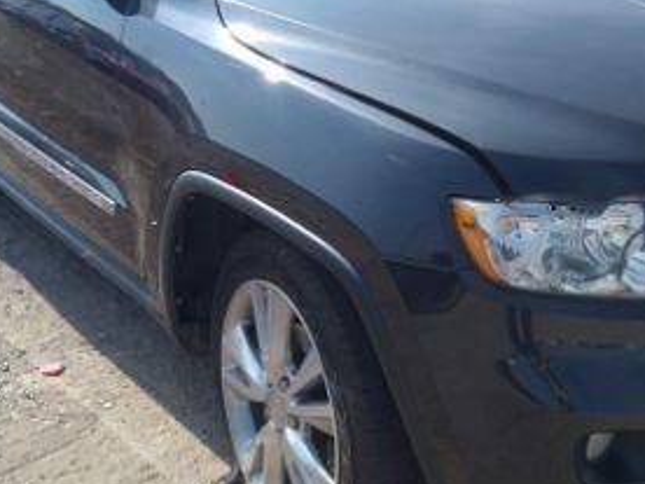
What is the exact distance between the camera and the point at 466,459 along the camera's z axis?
2138 millimetres

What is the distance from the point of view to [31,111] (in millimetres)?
3619

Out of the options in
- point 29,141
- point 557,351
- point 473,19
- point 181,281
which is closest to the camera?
point 557,351

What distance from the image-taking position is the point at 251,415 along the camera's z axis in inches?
115

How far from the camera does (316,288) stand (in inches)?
94.7

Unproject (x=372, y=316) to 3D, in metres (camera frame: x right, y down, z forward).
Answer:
(0.10, 0.15, 2.22)

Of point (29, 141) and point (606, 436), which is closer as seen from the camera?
point (606, 436)

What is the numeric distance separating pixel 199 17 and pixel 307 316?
797mm

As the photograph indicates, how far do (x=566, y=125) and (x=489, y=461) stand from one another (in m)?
0.64

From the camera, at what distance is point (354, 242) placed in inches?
87.1

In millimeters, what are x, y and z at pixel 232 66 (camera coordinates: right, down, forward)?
(-204, -398, 2566)

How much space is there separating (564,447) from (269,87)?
3.25 ft

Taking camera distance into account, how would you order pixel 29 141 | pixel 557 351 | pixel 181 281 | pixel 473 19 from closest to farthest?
pixel 557 351, pixel 473 19, pixel 181 281, pixel 29 141

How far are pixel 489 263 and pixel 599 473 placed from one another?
428 millimetres

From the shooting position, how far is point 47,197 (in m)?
3.71

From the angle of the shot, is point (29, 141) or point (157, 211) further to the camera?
point (29, 141)

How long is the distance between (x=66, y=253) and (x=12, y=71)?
1.20 meters

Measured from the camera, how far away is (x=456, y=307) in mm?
2065

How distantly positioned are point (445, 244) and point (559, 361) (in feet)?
0.96

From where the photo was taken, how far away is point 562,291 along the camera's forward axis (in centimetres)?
202

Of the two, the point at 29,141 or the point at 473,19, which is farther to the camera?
the point at 29,141

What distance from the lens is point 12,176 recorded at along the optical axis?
398 cm

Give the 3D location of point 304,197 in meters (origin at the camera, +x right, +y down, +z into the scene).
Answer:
(-0.04, -0.09, 2.32)
